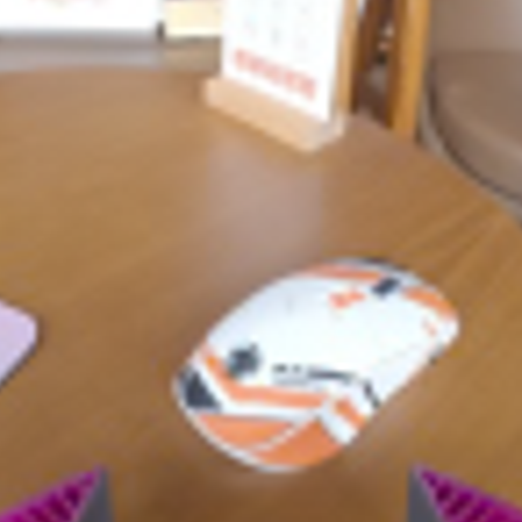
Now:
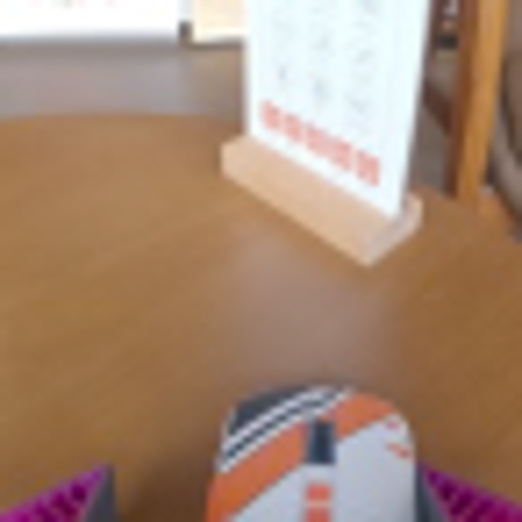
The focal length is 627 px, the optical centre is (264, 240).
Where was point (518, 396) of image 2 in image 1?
[413, 224]
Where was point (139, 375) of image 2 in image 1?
[152, 204]
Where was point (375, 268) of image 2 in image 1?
[313, 154]
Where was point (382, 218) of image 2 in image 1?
[317, 121]
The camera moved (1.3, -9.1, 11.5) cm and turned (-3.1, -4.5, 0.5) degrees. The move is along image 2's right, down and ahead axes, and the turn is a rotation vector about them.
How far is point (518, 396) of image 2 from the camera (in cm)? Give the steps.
Same point in image 1: (413, 224)
Lens distortion: too large to triangulate
Depth ~ 22.8 cm
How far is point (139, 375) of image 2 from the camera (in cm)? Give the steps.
Same point in image 1: (152, 204)
Lens distortion: small
Without the rotation = (152, 204) rotated by (3.1, 4.5, -0.5) degrees = (201, 171)
Disparity in y = 171 - 375 = -204 px
Pixels from centre = 171 - 240 = -69 px
Depth = (focal length * move down - pixels from centre * move ahead) / disparity = (627 * (-9.1) - (-69) * 11.5) / (-204) = (-5705.7 - (-793.5)) / (-204) = -4912.2 / (-204) = 24.1 cm
